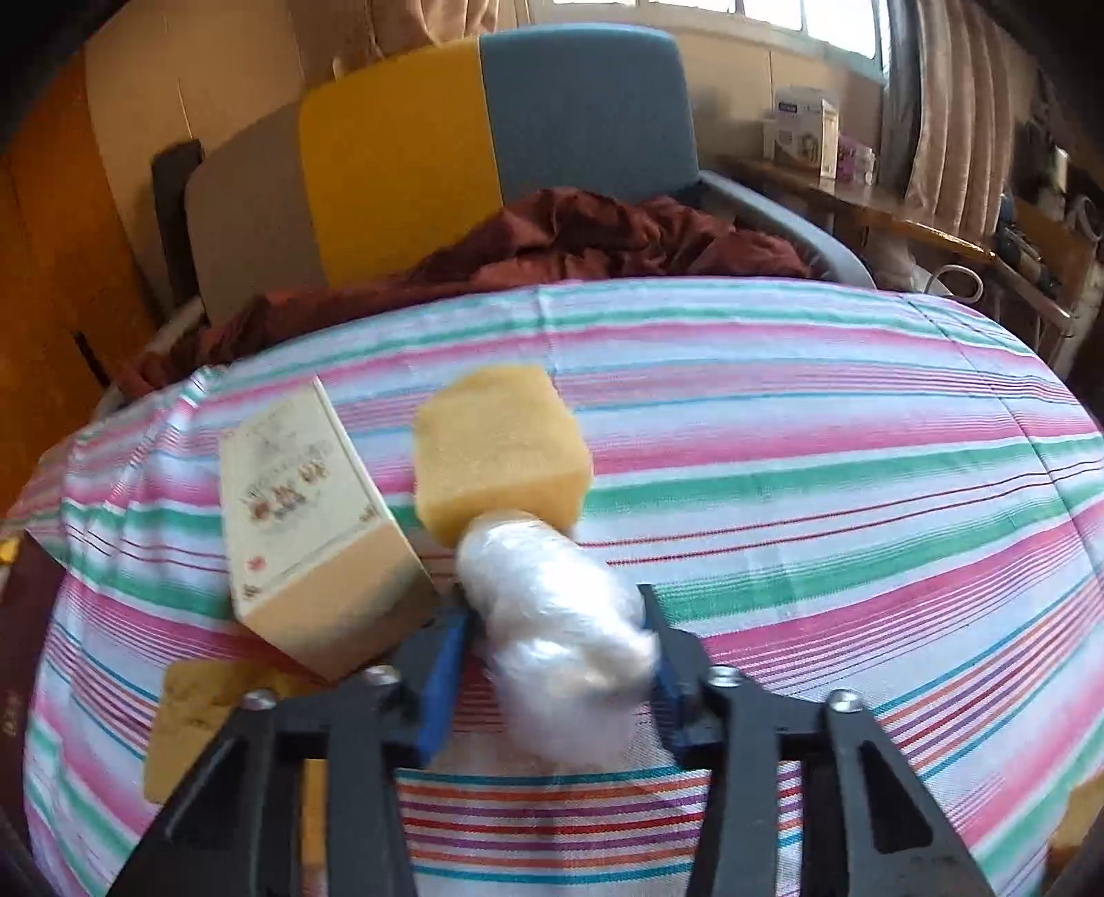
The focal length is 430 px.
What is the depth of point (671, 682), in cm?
7.7
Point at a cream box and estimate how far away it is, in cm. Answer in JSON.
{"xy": [304, 525], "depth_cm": 10.0}
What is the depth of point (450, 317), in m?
0.266
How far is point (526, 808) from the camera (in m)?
0.091
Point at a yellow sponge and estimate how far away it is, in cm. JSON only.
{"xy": [501, 459], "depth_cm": 12.7}
